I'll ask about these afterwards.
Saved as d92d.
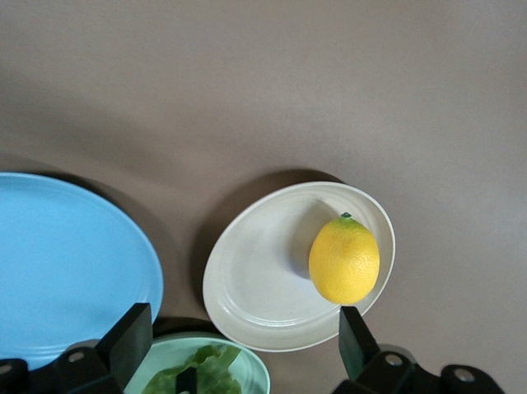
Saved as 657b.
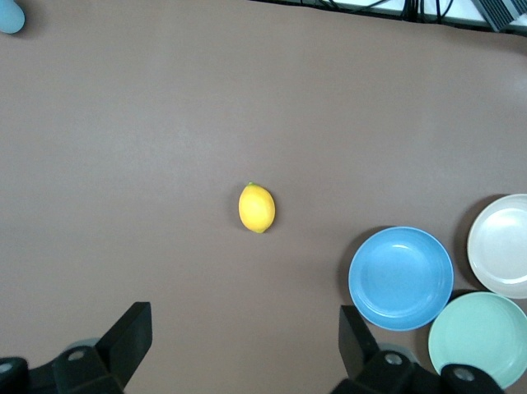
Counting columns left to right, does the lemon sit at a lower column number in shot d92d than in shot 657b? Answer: no
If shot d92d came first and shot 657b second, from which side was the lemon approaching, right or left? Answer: right
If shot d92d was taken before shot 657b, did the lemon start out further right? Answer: yes
